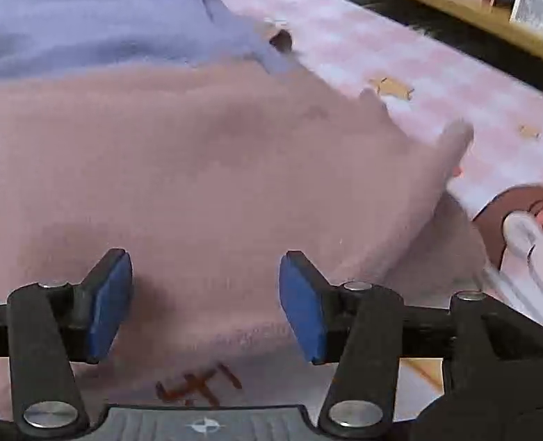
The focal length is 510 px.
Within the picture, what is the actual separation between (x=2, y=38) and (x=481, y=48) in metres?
0.458

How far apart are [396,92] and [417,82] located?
0.112 feet

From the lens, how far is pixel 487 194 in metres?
0.282

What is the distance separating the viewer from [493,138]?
336 millimetres

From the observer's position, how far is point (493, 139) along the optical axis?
1.102 ft

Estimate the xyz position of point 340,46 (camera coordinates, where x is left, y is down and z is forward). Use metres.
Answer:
(-0.061, -0.146, 0.423)

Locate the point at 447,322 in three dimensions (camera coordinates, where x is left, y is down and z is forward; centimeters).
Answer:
(-3.1, 1.9, 8.8)

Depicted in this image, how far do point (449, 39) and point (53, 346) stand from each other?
546mm

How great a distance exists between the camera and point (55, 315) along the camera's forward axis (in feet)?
0.290

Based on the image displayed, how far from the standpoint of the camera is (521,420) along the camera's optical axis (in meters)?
0.057

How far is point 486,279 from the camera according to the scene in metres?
0.228

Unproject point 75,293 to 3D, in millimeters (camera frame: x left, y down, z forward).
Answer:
(37, 15, 95)

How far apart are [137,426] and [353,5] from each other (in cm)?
54.4

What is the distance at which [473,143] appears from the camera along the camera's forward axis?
328mm

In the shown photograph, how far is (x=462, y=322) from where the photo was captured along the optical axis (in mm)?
83

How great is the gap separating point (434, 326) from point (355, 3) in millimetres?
549

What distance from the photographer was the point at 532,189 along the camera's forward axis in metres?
0.292
